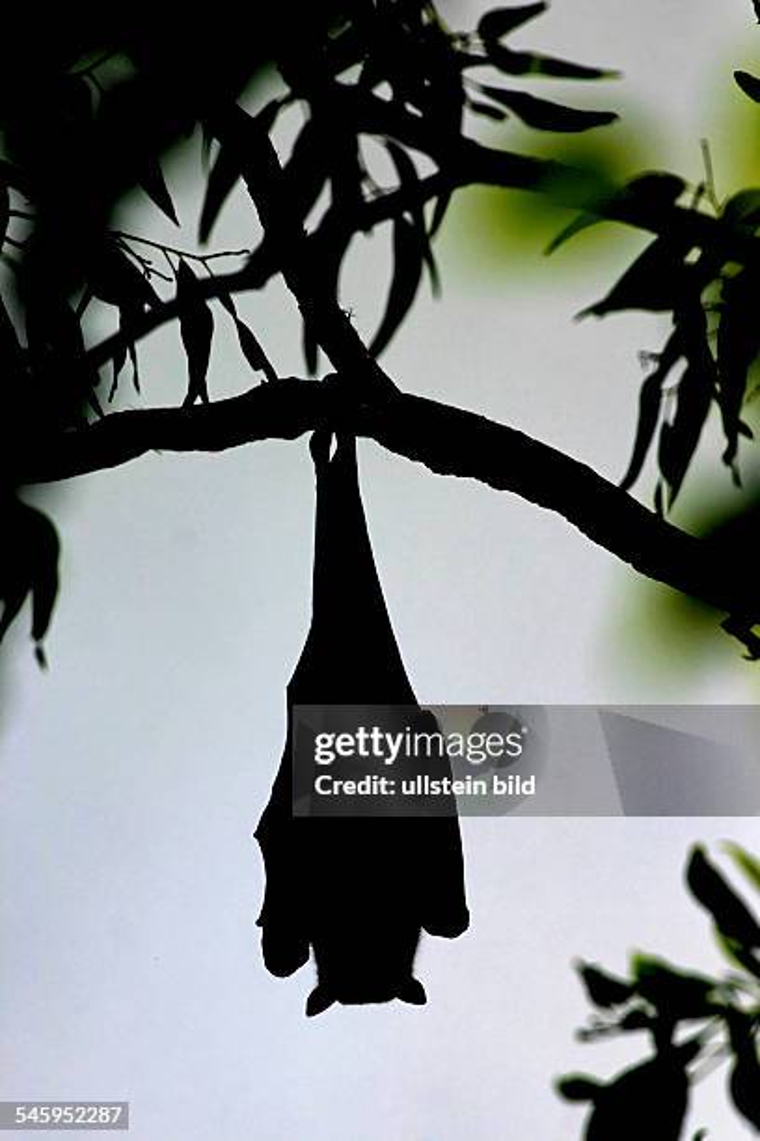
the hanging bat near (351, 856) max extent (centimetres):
29.0
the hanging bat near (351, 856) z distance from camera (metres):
1.090
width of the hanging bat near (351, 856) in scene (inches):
3.5
